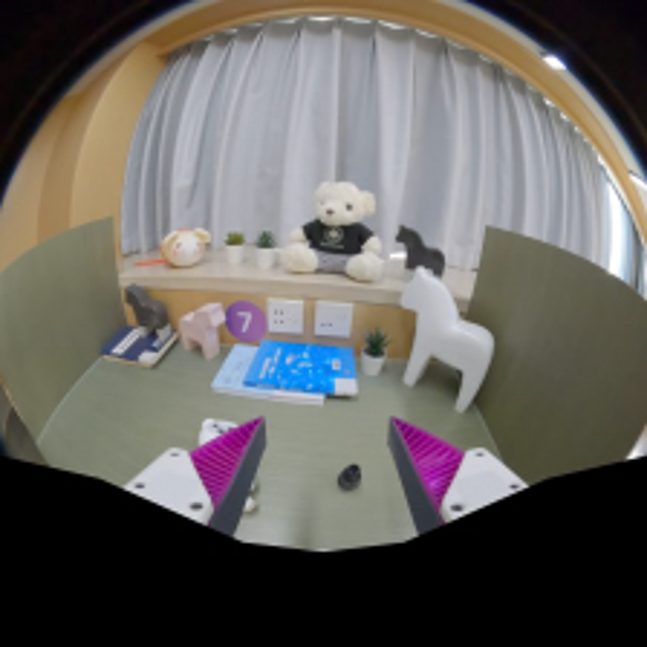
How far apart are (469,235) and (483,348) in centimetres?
76.3

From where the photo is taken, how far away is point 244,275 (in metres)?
0.598

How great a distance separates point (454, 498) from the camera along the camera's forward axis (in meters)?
0.064

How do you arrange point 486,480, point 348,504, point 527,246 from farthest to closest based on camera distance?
point 527,246
point 348,504
point 486,480

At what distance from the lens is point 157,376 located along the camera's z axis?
510mm

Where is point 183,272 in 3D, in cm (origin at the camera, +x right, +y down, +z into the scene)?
(-38.9, -13.8, 61.4)

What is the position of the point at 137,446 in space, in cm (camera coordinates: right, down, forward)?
(-35.0, 23.1, 32.6)

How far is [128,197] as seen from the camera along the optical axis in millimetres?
814

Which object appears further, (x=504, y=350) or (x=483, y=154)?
(x=483, y=154)

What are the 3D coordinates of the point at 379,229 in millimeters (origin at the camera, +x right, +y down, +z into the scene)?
(210, -350, 893)

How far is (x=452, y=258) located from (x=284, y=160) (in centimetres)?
80.4

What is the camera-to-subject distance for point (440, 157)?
2.612ft

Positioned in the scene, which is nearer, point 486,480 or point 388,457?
point 486,480

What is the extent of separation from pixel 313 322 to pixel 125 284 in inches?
24.13

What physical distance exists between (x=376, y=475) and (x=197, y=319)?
50.3 cm

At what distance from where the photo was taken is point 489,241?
1.558 feet

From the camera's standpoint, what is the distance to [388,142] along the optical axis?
2.420ft

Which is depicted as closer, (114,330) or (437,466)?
(437,466)

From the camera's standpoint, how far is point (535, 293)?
32.2cm

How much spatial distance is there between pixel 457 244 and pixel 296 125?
2.769 ft

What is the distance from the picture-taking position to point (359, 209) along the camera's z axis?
57.1 cm

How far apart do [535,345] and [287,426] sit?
0.478 meters

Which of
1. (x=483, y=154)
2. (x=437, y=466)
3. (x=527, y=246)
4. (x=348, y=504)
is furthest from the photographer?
(x=483, y=154)
